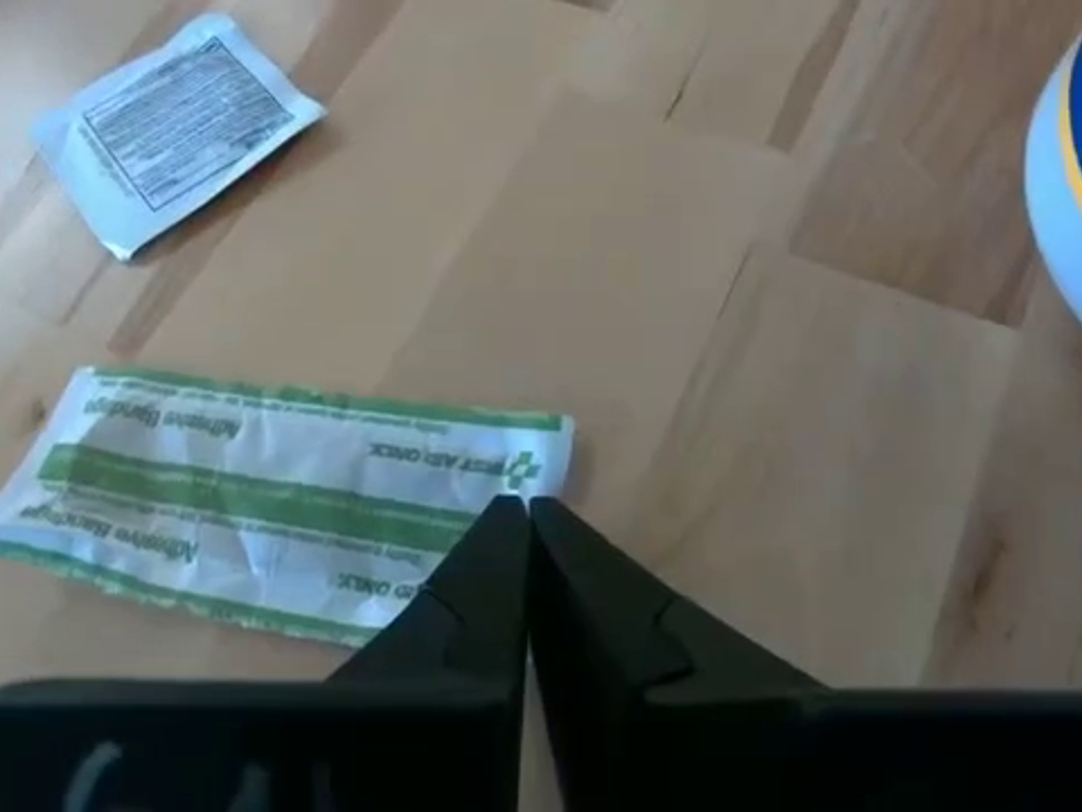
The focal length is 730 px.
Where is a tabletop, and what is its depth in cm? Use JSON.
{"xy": [826, 407], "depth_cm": 12.1}
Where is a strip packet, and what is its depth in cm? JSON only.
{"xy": [273, 495], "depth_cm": 12.4}
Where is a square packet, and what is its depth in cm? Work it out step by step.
Position in the image: (176, 127)
Edge pixels: (71, 199), (268, 59)
Size in pixels = sqrt((268 - 71)^2 + (199 - 59)^2) = 242 px
Physical size ≈ 5.4 cm
Distance from the camera = focal length * physical size / size in pixels = 730 * 5.4 / 242 = 16.3 cm
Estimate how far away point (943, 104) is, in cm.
14.2
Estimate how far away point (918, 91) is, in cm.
14.3
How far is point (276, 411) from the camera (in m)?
0.131
